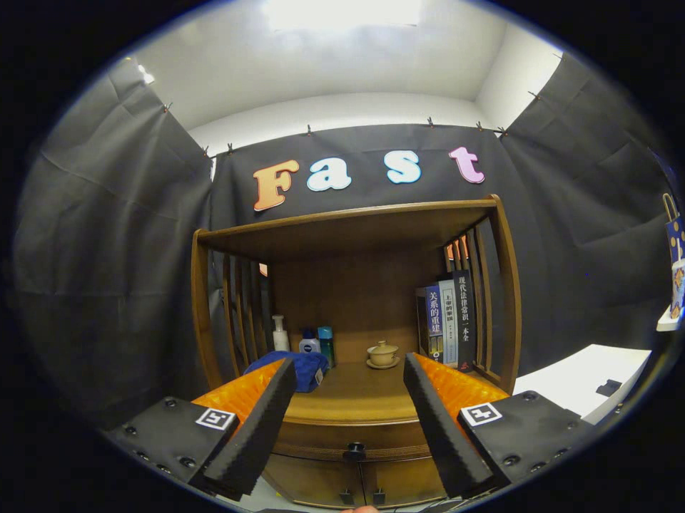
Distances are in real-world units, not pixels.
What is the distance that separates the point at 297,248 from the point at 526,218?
1461 mm

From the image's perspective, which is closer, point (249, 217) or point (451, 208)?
point (451, 208)

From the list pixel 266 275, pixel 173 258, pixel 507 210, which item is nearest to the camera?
pixel 266 275

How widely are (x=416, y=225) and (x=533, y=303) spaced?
3.750 feet

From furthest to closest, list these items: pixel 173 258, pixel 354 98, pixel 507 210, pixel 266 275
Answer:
pixel 354 98
pixel 507 210
pixel 173 258
pixel 266 275

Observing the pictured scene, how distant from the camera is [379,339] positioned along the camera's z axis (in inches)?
25.71

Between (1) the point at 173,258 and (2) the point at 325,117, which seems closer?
(1) the point at 173,258

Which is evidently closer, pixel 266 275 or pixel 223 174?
pixel 266 275

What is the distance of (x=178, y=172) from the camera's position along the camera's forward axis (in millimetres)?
1155

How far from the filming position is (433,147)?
4.860 feet

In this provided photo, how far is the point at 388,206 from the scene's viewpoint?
0.376m

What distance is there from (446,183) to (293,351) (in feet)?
4.639

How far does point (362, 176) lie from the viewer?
1.463 meters

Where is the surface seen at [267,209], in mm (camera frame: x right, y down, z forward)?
(-519, -372, 1528)

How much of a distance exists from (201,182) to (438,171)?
1.692 meters

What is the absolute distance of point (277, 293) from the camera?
736 millimetres

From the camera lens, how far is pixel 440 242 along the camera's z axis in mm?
603

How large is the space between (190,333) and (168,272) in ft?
1.167

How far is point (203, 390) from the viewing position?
84.4 cm

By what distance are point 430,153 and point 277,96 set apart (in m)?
1.810

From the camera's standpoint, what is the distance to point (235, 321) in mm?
519

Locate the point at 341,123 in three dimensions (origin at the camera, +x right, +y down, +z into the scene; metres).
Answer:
(-0.022, -1.401, 1.819)

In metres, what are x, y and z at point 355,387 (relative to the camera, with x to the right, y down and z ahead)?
(0.028, 0.342, 0.456)
